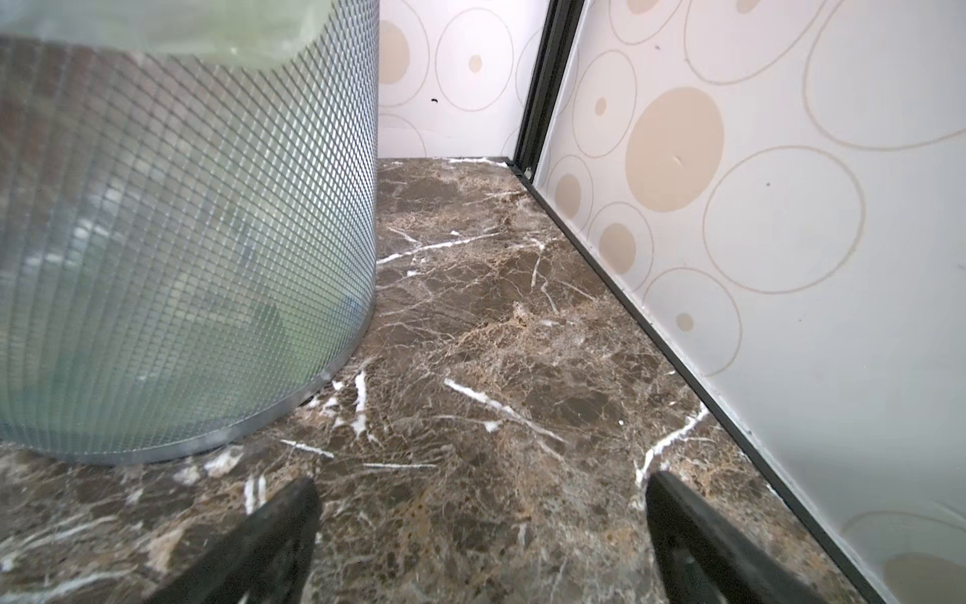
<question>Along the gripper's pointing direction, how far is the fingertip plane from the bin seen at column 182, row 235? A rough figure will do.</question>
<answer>5 centimeters</answer>
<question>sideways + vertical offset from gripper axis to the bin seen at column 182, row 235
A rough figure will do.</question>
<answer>10 centimeters left and 5 centimeters up</answer>
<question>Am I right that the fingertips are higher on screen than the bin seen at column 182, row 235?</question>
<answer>no</answer>
